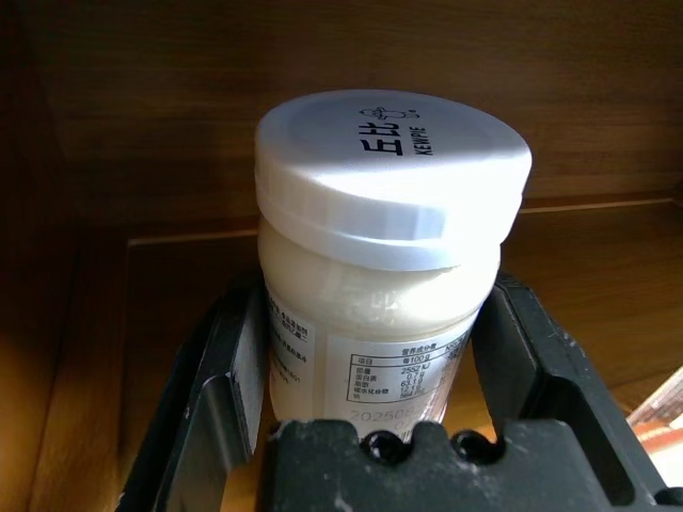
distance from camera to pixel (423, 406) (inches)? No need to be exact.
Roughly 4 in.
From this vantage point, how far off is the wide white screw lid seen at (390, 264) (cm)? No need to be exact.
Roughly 7 cm.
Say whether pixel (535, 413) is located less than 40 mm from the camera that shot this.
No.
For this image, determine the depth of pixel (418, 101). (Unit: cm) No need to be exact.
Roughly 9 cm.
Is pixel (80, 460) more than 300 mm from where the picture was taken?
No.
